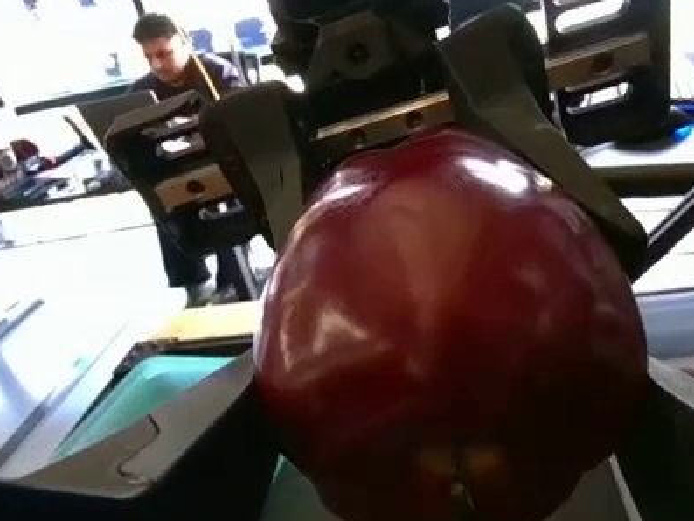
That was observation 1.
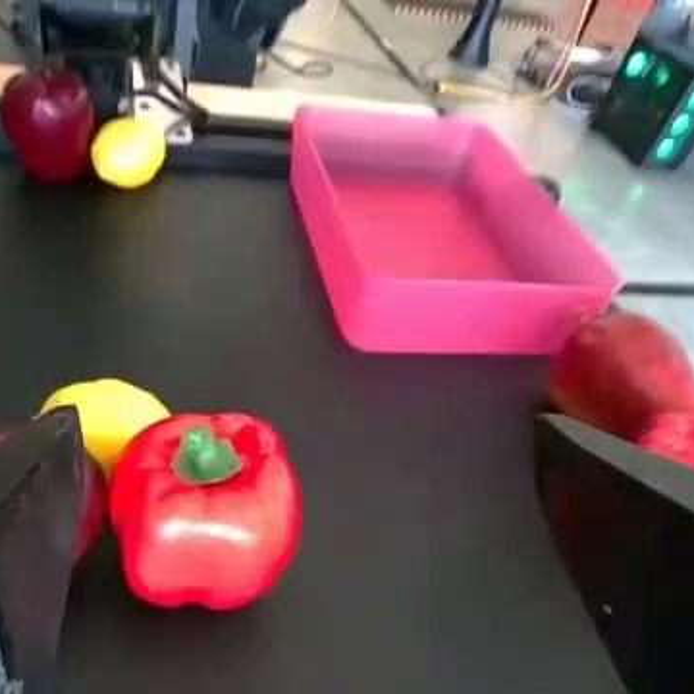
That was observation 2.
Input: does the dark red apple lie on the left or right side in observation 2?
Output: Left
